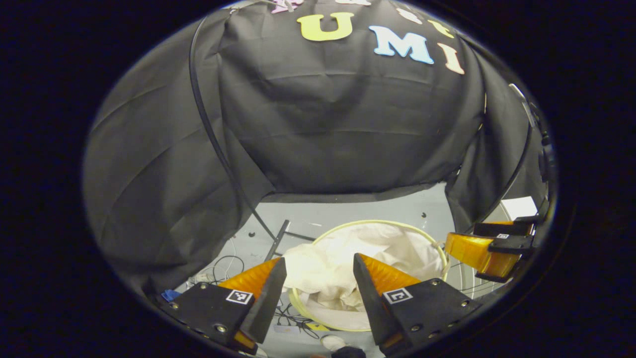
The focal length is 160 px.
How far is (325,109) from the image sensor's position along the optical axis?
2.209 feet

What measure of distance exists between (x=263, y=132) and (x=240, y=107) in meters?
0.20

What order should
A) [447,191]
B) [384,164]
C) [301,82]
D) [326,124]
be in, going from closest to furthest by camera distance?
1. [301,82]
2. [326,124]
3. [384,164]
4. [447,191]

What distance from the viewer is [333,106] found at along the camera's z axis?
659 millimetres

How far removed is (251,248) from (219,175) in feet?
2.21

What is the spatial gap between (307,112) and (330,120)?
0.402 feet

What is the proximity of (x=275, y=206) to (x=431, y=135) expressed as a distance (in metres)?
1.27

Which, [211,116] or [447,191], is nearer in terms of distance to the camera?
[211,116]

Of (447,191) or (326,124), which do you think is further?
(447,191)

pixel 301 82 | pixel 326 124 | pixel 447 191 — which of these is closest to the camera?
pixel 301 82

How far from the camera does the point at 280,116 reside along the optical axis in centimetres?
70.6

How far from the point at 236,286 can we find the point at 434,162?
46.46 inches

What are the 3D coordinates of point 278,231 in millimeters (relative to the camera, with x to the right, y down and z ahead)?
(-300, 435, 1130)

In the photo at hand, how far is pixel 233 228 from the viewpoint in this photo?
1.10 m

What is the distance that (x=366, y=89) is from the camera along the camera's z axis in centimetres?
57.6

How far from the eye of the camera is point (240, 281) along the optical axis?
3.53 inches

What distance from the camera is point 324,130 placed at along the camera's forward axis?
76.2 centimetres

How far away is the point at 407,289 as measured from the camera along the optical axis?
70 millimetres

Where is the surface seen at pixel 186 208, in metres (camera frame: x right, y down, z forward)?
(-0.760, 0.180, 0.678)

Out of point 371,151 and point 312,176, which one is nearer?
point 371,151

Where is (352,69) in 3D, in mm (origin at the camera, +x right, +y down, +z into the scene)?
(152, -549, 512)

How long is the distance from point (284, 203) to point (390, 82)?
1.20 m

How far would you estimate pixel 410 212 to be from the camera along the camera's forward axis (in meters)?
1.05
